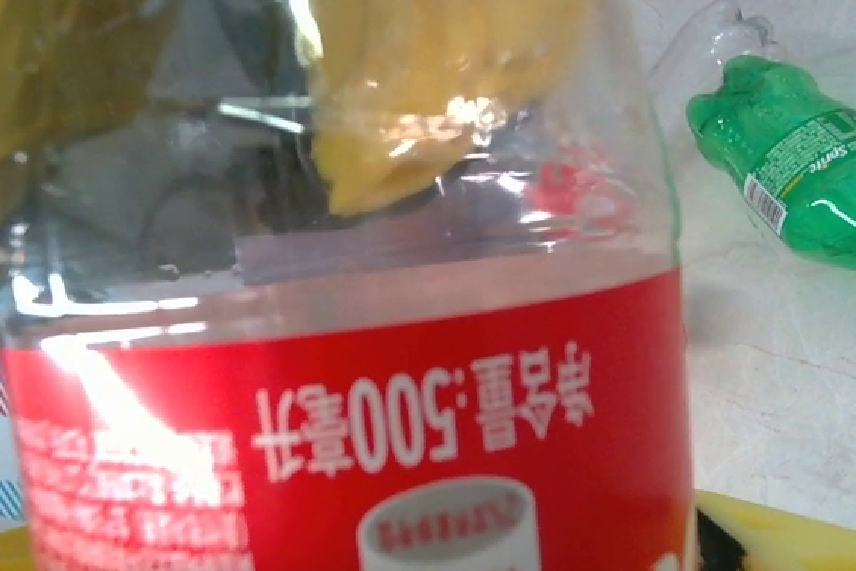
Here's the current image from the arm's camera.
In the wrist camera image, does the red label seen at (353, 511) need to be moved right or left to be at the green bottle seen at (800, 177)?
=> Right
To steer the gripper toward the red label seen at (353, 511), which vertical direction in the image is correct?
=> Up
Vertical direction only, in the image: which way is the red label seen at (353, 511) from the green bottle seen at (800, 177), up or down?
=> Down
